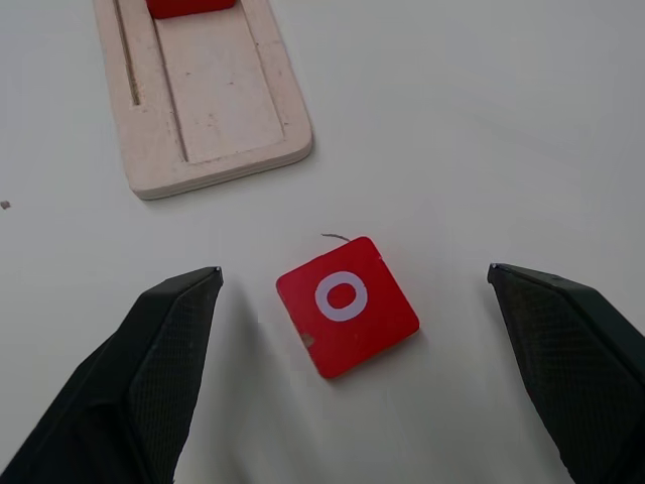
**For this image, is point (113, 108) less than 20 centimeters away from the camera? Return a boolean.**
True

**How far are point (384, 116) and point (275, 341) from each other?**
91 millimeters

